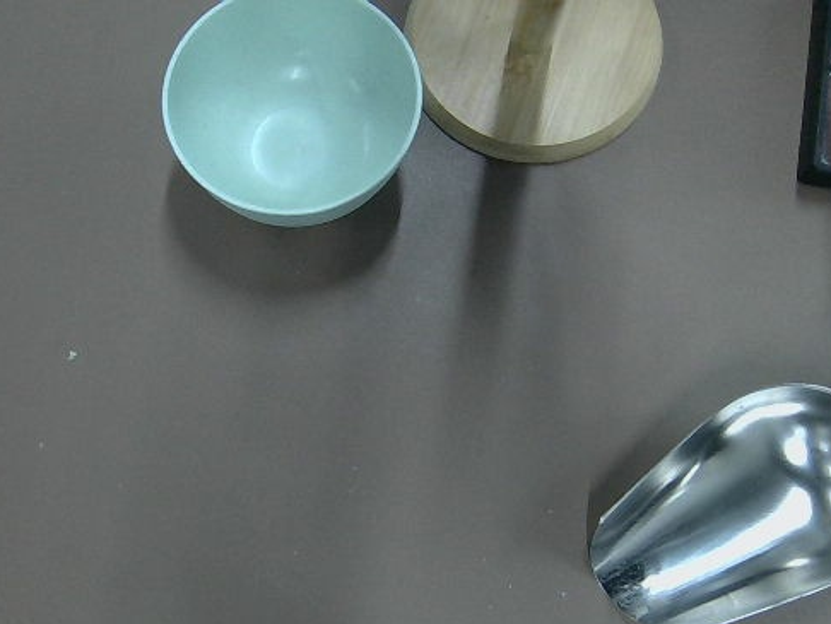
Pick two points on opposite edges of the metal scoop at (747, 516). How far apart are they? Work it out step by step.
Physical size: about 9.4 cm
Edge pixels: (711, 417), (779, 603)
Size in the image = sqrt((779 - 711)^2 + (603 - 417)^2) = 198 px
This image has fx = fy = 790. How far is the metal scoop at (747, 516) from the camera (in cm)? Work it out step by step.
Depth = focal length * physical size / size in the image = 790 * 9.4 / 198 = 37.5 cm
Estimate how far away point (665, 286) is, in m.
0.441
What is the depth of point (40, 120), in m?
0.474
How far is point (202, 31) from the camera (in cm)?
42.0
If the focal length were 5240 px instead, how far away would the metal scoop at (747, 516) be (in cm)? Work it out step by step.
Depth = focal length * physical size / size in the image = 5240 * 9.4 / 198 = 248.8 cm
